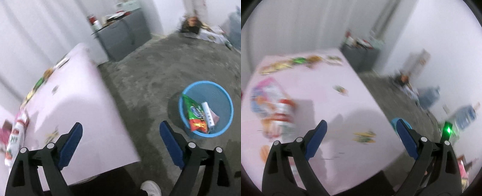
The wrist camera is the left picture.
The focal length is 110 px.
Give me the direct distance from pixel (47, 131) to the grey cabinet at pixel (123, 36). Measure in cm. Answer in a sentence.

The Euclidean distance from pixel (47, 131) to the grey cabinet at pixel (123, 36) measures 107.2 cm.

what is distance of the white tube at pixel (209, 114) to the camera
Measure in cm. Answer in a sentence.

Seen from the camera, the white tube at pixel (209, 114) lies at a depth of 35.8 cm.

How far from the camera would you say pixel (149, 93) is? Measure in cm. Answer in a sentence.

The distance between the lens and pixel (149, 93) is 74.6 cm.

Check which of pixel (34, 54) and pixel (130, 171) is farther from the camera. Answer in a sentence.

Comparing pixel (130, 171) and pixel (34, 54), the more distant object is pixel (34, 54).

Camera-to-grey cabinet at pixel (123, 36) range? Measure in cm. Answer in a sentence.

The camera is separated from the grey cabinet at pixel (123, 36) by 98.6 cm.

